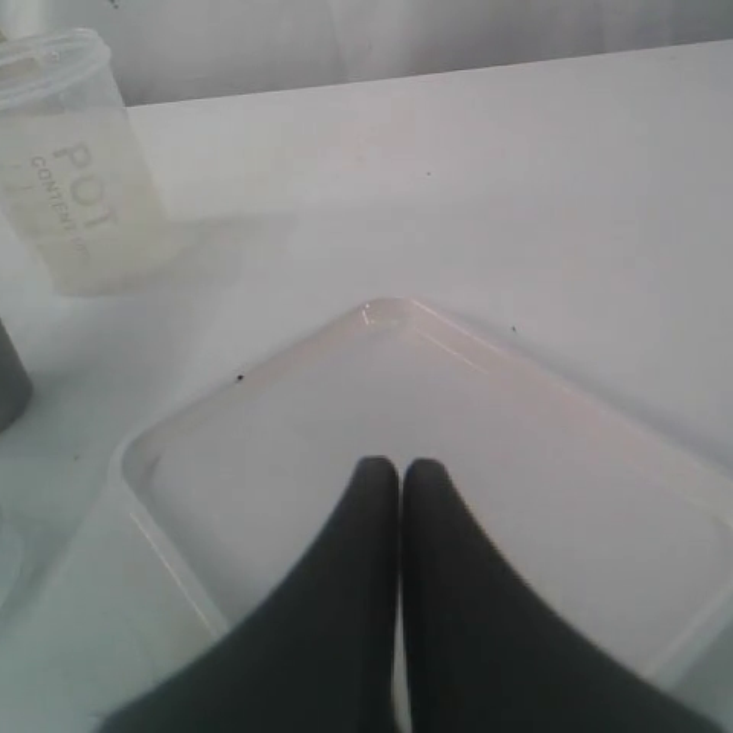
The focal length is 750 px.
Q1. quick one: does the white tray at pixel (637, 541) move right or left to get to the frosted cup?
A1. Left

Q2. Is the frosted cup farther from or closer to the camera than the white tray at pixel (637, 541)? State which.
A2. Farther

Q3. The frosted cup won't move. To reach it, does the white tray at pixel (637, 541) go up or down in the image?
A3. Up

